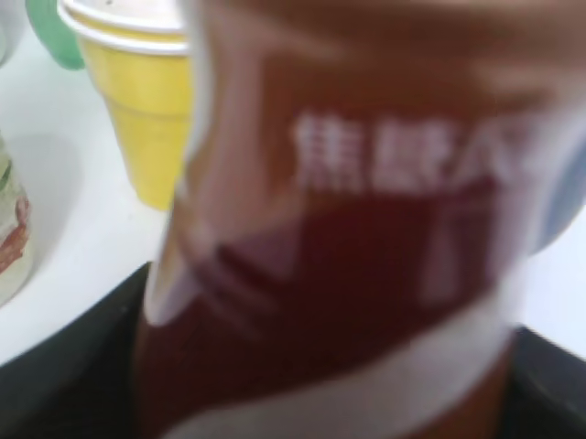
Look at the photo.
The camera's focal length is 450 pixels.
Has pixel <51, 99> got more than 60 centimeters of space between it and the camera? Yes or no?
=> no
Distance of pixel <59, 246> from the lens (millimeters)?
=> Roughly 165 millimeters.
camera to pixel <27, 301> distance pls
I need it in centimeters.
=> The camera is 14.8 centimeters from pixel <27, 301>.
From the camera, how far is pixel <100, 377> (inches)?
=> 3.1 inches from the camera.
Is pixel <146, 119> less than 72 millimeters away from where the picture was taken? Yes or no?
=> no
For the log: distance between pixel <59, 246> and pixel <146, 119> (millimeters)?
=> Approximately 59 millimeters.
